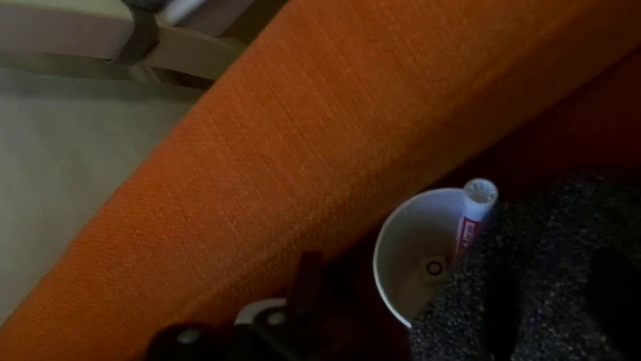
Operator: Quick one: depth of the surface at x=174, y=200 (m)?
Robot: about 0.235 m
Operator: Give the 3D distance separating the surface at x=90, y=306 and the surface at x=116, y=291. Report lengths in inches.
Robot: about 1.0 in
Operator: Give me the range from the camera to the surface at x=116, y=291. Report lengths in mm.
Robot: about 265 mm
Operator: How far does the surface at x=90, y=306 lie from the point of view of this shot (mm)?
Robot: about 277 mm
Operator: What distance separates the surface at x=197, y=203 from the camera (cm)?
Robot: about 22.9 cm
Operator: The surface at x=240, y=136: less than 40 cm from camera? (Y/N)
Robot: Y
